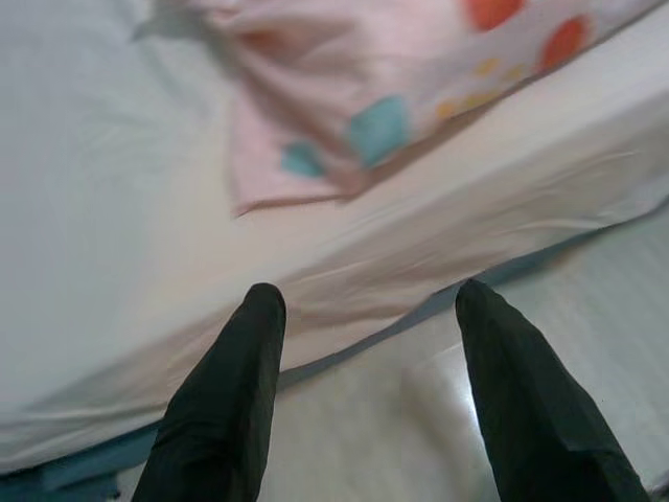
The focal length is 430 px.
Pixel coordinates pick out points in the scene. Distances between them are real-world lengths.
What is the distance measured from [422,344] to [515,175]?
468 mm

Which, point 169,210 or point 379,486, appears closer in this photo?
point 169,210

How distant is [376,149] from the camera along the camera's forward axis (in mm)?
318

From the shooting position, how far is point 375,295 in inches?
15.95

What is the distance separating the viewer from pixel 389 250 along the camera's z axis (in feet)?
1.214

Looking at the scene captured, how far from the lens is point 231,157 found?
40.5 cm

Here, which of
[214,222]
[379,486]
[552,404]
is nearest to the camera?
[552,404]

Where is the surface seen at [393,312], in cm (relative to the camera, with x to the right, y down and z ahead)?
(6.0, 6.6, 45.9)

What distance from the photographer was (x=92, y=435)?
404 millimetres

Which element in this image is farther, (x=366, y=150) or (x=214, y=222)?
(x=214, y=222)

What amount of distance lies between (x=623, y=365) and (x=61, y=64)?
89.4 centimetres

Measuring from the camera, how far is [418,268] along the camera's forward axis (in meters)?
0.399

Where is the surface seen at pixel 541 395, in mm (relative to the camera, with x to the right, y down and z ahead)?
(32, 23, 66)

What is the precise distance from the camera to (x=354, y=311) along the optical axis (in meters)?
0.413

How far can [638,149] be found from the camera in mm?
387

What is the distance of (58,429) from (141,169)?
0.254 m

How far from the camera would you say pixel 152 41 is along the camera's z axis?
1.551 ft

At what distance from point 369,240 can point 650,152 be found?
0.283m

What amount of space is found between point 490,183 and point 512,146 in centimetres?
3.7

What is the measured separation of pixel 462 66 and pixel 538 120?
0.375 feet

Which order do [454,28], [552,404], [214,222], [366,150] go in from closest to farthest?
1. [552,404]
2. [454,28]
3. [366,150]
4. [214,222]

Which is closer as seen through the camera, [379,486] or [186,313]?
[186,313]

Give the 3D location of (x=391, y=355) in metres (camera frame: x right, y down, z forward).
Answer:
(0.097, 0.189, 0.771)
